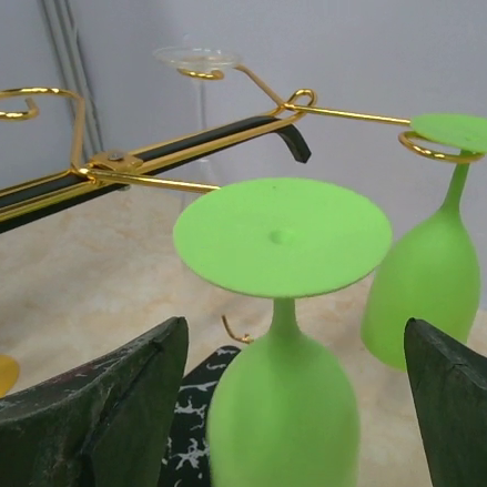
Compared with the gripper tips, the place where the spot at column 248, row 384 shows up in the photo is lower.
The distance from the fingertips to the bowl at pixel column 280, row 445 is 6 cm.
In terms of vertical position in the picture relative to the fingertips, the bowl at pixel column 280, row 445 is further down.
